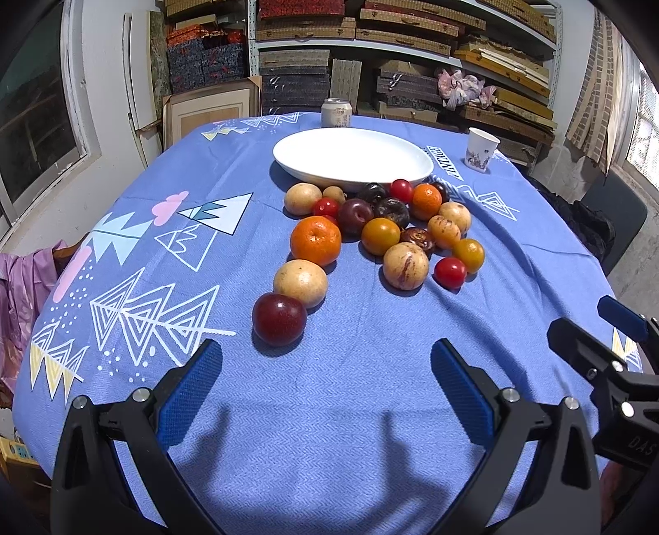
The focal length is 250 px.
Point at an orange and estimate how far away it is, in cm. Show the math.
Pixel: (315, 240)
Endpoints: (292, 232), (340, 247)
Span in pixels = sqrt((340 - 292)^2 + (247 - 232)^2) = 50 px
True span ≈ 4.5 cm
Distance = focal length * true span / span in pixels = 250 * 4.5 / 50 = 22.5 cm
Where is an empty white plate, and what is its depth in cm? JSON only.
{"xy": [352, 154], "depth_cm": 41.9}
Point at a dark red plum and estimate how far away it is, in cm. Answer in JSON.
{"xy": [279, 318], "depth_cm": 16.6}
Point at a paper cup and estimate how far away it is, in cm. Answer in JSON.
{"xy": [480, 147], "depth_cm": 40.1}
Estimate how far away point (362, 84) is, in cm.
119.2
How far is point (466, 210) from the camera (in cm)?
26.8
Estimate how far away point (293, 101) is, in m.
1.223
